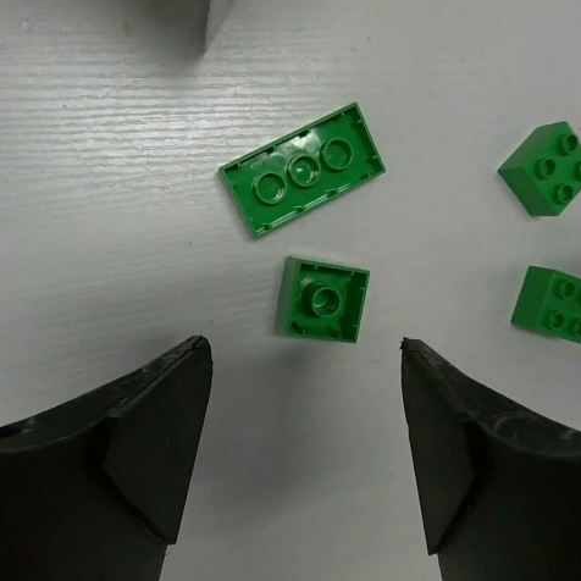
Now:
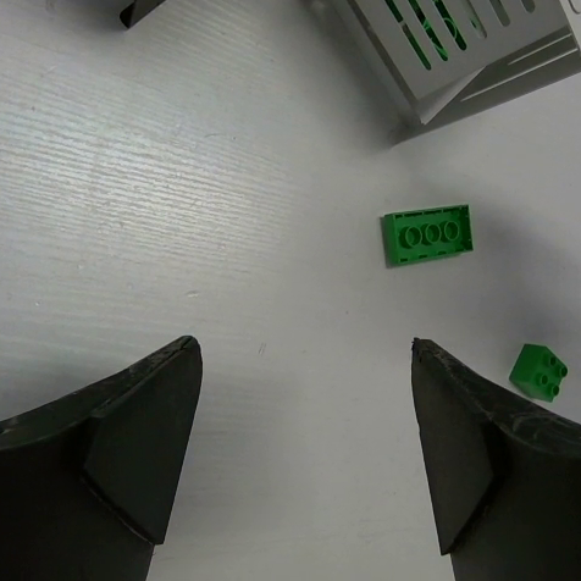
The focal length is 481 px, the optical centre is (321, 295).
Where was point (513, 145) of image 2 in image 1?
out of view
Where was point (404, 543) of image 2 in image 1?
[393, 559]
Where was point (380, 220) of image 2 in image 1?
[219, 177]
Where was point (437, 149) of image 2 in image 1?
[287, 26]
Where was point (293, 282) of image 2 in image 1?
[111, 312]
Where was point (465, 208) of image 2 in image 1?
[353, 109]
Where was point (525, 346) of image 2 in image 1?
[530, 269]
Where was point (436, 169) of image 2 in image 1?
[294, 60]
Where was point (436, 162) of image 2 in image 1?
[291, 50]
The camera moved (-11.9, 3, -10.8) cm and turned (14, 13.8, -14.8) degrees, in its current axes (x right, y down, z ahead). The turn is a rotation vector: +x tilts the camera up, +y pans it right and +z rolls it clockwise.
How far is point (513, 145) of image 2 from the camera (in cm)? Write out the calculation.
Match in image 1: out of view, so can't triangulate
Depth: about 35.6 cm
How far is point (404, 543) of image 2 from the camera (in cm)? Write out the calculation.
Match in image 1: (393, 559)
Lens distortion: small
Without the rotation = (393, 559) rotated by (-14, -13.8, 14.8) degrees = (178, 739)
Disparity in x = 178 - 404 = -226 px
Pixels from centre = 178 - 321 = -143 px
Depth = (focal length * move right - pixels from centre * move ahead) / disparity = (481 * (-11.9) - (-143) * (-10.8)) / (-226) = (-5723.9 - 1544.4) / (-226) = -7268.3 / (-226) = 32.2 cm
